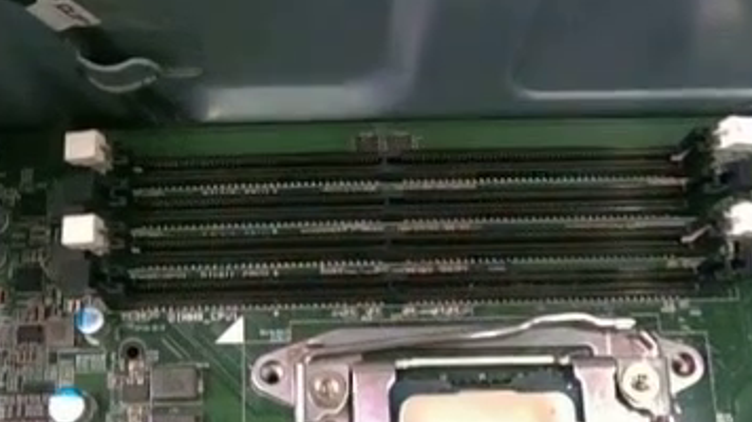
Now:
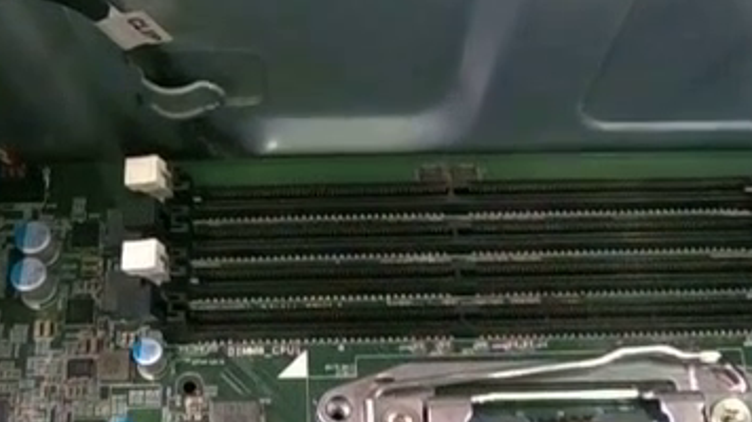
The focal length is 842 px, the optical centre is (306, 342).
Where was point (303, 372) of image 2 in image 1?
[239, 337]
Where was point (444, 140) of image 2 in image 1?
[381, 108]
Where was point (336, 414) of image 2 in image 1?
[270, 377]
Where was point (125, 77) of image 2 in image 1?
[63, 54]
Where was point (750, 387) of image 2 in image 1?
[662, 352]
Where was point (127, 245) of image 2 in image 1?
[67, 220]
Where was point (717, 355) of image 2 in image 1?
[632, 322]
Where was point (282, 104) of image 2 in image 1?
[221, 74]
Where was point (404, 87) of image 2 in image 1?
[336, 60]
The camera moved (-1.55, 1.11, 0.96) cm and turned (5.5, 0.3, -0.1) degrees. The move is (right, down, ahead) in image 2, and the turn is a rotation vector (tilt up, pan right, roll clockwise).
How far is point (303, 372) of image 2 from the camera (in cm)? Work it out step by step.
In image 1: (239, 337)
Lens distortion: small
Corrected for the turn = (239, 337) rotated by (-5.5, -0.3, 0.1) degrees = (234, 418)
Parallax in x = 234 - 303 = -69 px
Pixels from centre = 234 - 306 = -72 px
Depth = (focal length · move right - pixels from centre · move ahead) / parallax = (842 · (-1.55) - (-72) · 0.96) / (-69) = (-1305.1 - (-69.12)) / (-69) = -1235.98 / (-69) = 17.9 cm
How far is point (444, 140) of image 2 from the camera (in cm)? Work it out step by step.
In image 1: (381, 108)
Lens distortion: small
Corrected for the turn = (381, 108) rotated by (-5.5, -0.3, 0.1) degrees = (375, 193)
Parallax in x = 375 - 444 = -69 px
Pixels from centre = 375 - 306 = 69 px
Depth = (focal length · move right - pixels from centre · move ahead) / parallax = (842 · (-1.55) - 69 · 0.96) / (-69) = (-1305.1 - 66.24) / (-69) = -1371.34 / (-69) = 19.9 cm
